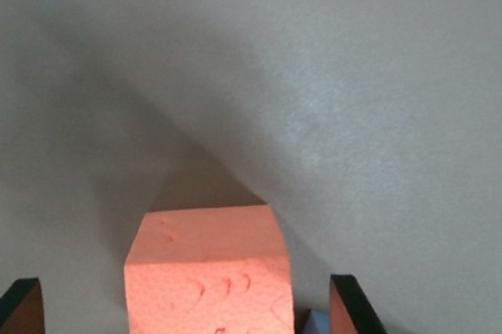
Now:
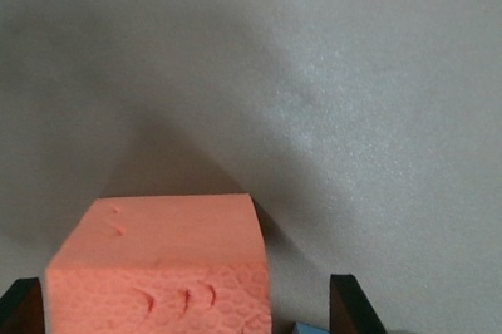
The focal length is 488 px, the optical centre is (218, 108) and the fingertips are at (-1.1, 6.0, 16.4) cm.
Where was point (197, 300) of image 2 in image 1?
[237, 285]
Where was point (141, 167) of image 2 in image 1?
[181, 186]
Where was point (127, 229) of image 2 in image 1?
[176, 235]
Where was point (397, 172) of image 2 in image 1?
[388, 183]
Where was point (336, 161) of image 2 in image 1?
[339, 176]
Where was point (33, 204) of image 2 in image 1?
[95, 217]
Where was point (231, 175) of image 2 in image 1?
[253, 189]
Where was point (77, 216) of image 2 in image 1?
[135, 226]
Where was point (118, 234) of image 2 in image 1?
[170, 238]
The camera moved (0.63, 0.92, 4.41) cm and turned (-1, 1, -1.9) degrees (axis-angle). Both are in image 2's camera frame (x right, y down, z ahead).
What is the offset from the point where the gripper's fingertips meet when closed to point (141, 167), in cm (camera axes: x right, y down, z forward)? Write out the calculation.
Match in image 1: (181, 186)
Lens distortion: small
Without the rotation = (181, 186) rotated by (1, -1, 1.9) degrees = (170, 176)
Disparity in x = 170 - 141 = 29 px
Pixels from centre = 170 - 218 = -48 px
Depth = (focal length * move right - pixels from centre * move ahead) / disparity = (488 * 0.63 - (-48) * 4.41) / 29 = (307.44 - (-211.68)) / 29 = 519.12 / 29 = 17.9 cm
Right of the camera = (x - centre x) * depth / focal length = (141 - 218) * 17.9 / 488 = -2.8 cm
Down from the camera = (y - centre y) * depth / focal length = (167 - 108) * 17.9 / 488 = 2.2 cm
Offset = (right, down, depth) - fingertips = (-2.8, 2.2, 17.9) - (-1.1, 6.0, 16.4) = (-1.7, -3.8, 1.5) cm
If I closed now, would that point be between the fingertips? no
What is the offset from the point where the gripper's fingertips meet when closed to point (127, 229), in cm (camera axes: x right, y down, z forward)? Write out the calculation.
Match in image 1: (176, 235)
Lens distortion: small
Without the rotation = (176, 235) rotated by (1, -1, 1.9) degrees = (164, 225)
Disparity in x = 164 - 127 = 37 px
Pixels from centre = 164 - 218 = -54 px
Depth = (focal length * move right - pixels from centre * move ahead) / disparity = (488 * 0.63 - (-54) * 4.41) / 37 = (307.44 - (-238.14)) / 37 = 545.58 / 37 = 14.7 cm
Right of the camera = (x - centre x) * depth / focal length = (127 - 218) * 14.7 / 488 = -2.7 cm
Down from the camera = (y - centre y) * depth / focal length = (229 - 108) * 14.7 / 488 = 3.6 cm
Offset = (right, down, depth) - fingertips = (-2.7, 3.6, 14.7) - (-1.1, 6.0, 16.4) = (-1.6, -2.4, -1.7) cm
If I closed now, would that point be between the fingertips? no
